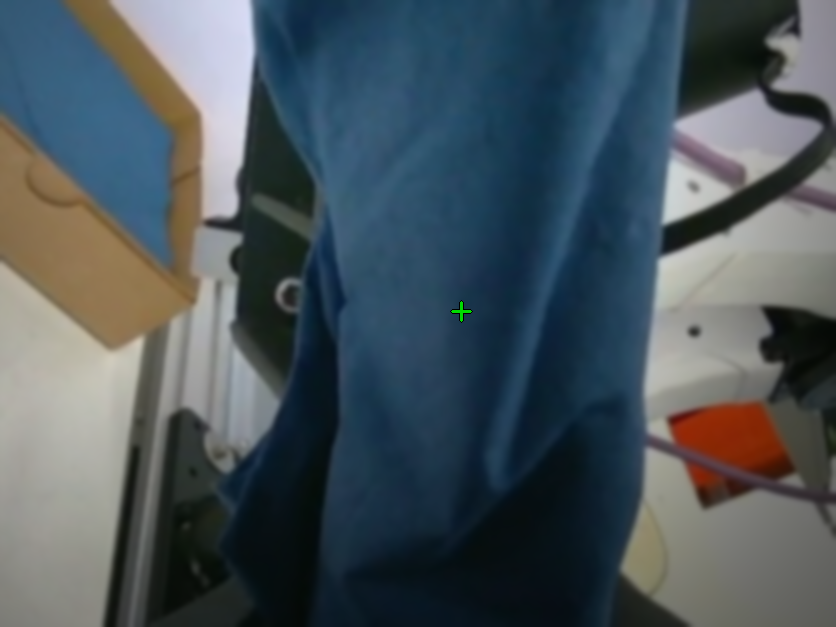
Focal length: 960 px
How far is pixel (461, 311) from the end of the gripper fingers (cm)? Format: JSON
{"result_cm": 9}

